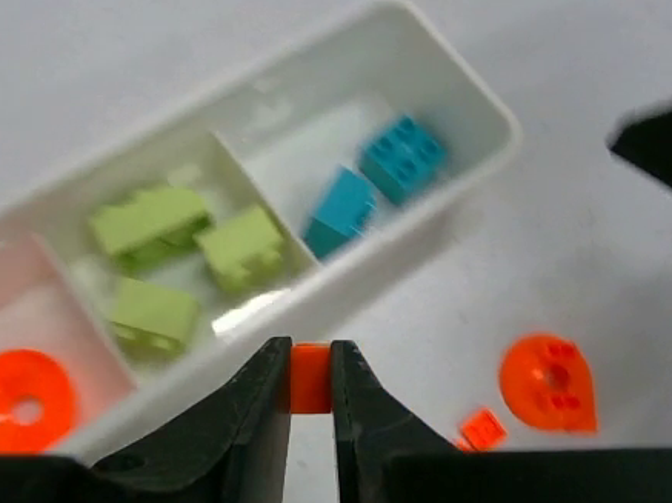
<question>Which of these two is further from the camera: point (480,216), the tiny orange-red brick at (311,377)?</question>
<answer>point (480,216)</answer>
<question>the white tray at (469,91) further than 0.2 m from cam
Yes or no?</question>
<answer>yes</answer>
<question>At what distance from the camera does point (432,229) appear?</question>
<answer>about 0.311 m</answer>
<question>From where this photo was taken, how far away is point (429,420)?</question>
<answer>about 0.277 m</answer>
